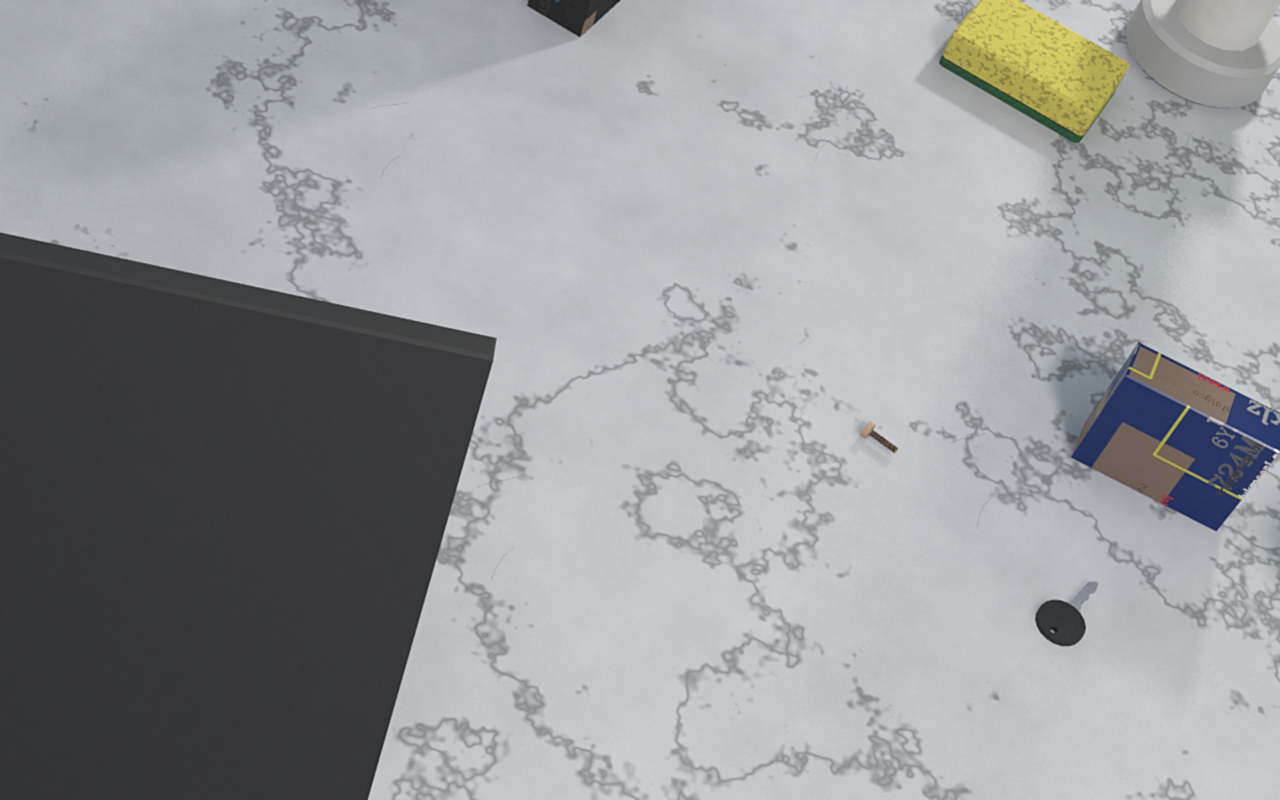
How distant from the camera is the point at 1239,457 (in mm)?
1058

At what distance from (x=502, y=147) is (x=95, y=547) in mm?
602

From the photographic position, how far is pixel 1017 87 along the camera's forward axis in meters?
1.277

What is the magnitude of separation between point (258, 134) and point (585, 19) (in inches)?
8.79

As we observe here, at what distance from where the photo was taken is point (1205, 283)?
4.026ft

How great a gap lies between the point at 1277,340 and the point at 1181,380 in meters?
0.181

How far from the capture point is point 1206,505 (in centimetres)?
109.0

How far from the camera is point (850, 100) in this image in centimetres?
125.5

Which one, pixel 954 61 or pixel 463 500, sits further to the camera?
pixel 954 61

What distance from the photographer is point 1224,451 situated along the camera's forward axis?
1059 mm

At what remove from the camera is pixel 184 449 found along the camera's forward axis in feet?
1.804

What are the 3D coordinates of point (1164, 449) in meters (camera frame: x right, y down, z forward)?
(0.281, 0.027, 1.076)

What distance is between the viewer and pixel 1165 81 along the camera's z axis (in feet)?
4.369

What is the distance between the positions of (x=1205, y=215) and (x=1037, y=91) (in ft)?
0.432

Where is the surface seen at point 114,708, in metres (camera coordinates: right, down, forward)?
(-0.173, 0.101, 0.659)

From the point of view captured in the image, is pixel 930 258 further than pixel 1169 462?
Yes

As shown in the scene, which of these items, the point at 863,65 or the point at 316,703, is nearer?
the point at 316,703
